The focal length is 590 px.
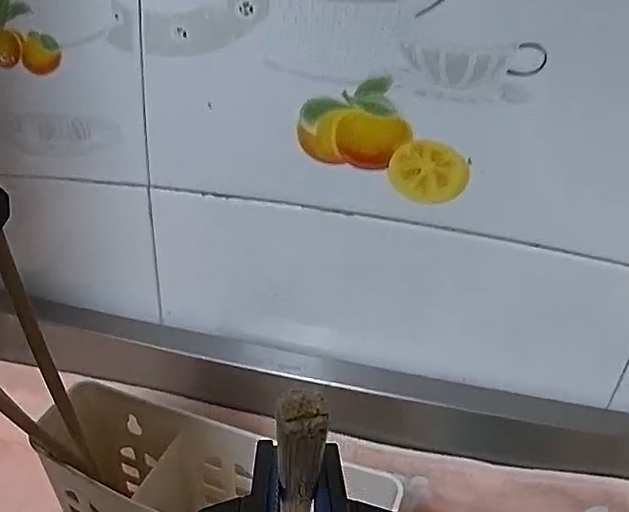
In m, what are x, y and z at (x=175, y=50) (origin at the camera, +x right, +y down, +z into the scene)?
(-0.080, -0.122, 0.323)

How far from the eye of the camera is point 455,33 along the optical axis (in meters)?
0.283

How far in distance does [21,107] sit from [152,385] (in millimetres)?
225

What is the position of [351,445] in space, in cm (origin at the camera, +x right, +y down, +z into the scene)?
(2.6, 13.0, 38.7)

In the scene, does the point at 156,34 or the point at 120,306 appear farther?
the point at 120,306

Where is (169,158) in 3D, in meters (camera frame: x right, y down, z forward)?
(-0.091, -0.063, 0.358)

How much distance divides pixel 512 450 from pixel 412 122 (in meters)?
0.225

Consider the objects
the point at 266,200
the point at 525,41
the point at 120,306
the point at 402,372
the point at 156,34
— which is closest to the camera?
the point at 525,41

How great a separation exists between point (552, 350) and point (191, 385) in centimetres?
25.2

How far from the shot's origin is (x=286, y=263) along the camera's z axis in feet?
1.223

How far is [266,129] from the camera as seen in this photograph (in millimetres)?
334

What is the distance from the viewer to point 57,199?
0.393m

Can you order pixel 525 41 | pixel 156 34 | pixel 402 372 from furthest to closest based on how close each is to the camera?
pixel 402 372
pixel 156 34
pixel 525 41

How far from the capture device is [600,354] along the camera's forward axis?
1.133 ft

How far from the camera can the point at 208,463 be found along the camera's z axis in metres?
0.315

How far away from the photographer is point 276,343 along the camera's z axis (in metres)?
0.404

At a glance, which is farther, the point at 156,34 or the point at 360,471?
the point at 156,34

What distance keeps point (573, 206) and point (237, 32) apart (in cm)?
21.1

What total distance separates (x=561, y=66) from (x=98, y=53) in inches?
10.61

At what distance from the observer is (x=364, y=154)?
32.7 centimetres

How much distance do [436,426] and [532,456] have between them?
72 mm

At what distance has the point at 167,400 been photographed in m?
0.411
